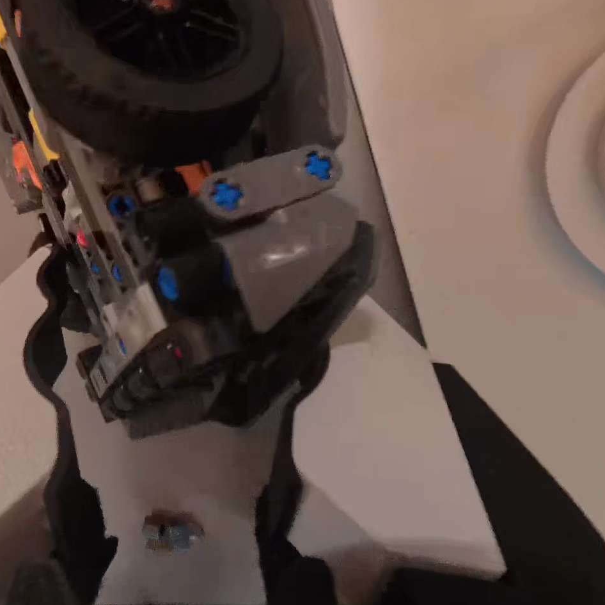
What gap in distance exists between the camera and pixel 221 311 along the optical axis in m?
0.078

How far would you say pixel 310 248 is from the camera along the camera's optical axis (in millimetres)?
81

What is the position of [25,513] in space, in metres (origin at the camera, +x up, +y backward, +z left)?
(-0.027, -0.060, 0.036)

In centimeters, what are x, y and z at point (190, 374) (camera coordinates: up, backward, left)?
(-1.3, -9.0, 2.1)

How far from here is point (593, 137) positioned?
0.559 ft

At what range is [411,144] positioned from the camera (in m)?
0.181

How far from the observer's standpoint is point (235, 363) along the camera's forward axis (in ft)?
0.306

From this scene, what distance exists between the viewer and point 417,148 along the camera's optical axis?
18.1cm

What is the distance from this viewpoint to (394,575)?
0.219 feet

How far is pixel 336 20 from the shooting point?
0.185m

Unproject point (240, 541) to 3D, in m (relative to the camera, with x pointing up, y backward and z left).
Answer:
(-0.086, -0.187, 0.025)

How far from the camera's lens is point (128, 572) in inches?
7.56
